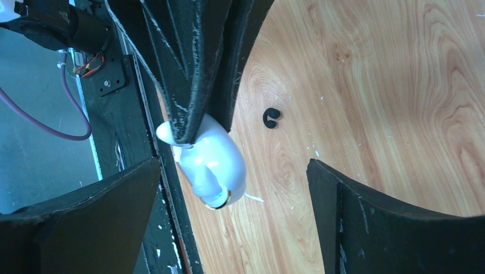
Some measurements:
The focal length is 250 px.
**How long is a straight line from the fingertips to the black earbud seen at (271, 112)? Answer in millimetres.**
approx 182mm

